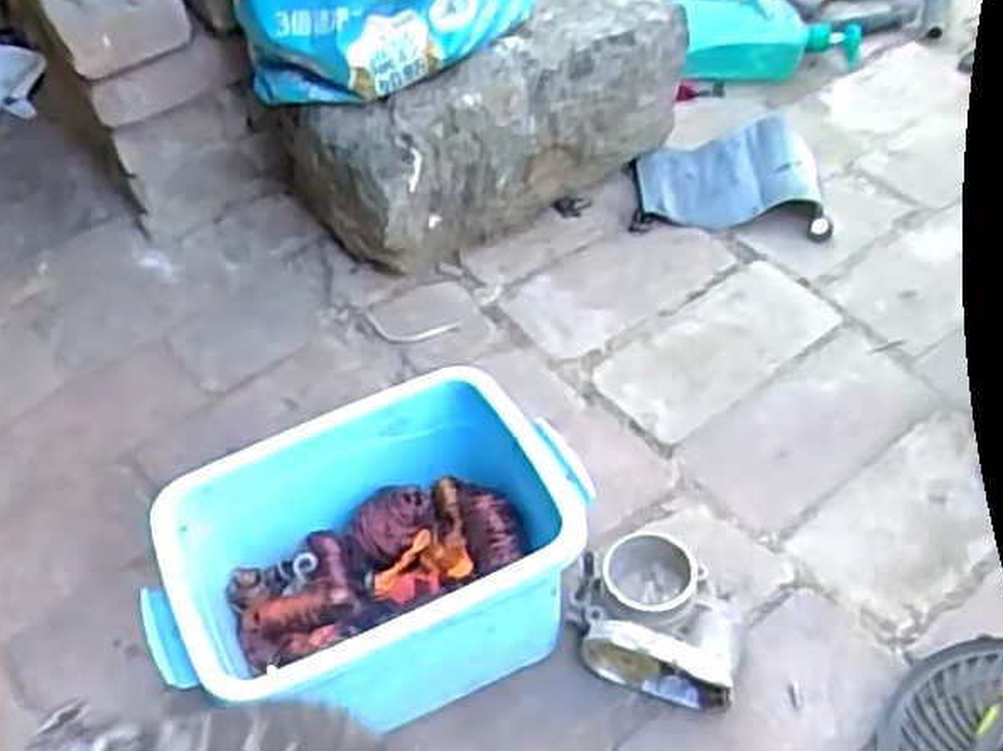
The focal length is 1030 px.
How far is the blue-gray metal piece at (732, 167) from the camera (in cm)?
105.5
